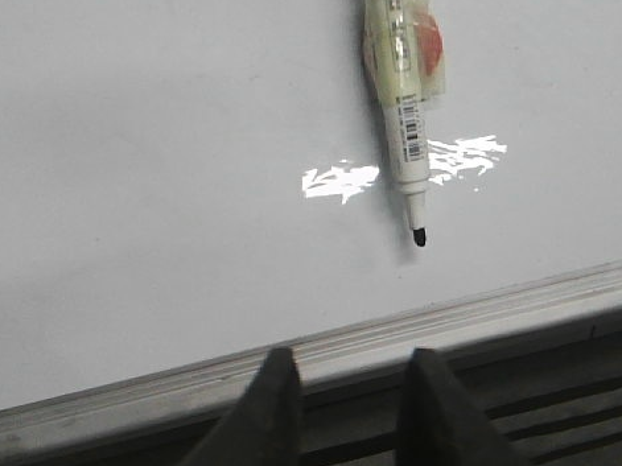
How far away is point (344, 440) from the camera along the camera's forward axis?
0.371 meters

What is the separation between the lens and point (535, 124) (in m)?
0.258

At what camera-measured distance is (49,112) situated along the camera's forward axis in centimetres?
24.9

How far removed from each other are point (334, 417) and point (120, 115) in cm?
19.4

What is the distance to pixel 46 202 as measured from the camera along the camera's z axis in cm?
25.4

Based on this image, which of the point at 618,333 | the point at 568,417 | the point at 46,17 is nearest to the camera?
the point at 46,17

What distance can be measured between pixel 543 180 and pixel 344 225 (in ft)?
0.275

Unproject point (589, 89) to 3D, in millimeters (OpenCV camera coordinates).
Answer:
(113, -58, 257)

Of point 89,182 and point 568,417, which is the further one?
point 568,417

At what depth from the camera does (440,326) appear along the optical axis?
266 mm

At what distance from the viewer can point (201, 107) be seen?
0.251 m

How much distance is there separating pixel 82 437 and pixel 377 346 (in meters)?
0.118

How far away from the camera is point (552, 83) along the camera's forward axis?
25.6 cm

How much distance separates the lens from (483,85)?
25.4 centimetres

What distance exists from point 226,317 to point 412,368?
16.2 centimetres

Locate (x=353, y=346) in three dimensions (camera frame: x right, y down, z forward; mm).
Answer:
(17, 46, 264)

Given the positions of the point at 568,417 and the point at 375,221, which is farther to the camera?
the point at 568,417

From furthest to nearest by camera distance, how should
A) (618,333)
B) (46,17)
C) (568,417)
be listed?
(568,417)
(618,333)
(46,17)

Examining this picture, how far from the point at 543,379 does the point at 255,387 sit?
0.320m

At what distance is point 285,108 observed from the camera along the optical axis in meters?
0.253

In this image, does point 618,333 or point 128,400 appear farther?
point 618,333

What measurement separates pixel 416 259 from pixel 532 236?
0.162 ft

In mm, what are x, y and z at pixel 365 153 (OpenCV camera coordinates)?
(22, -32, 257)
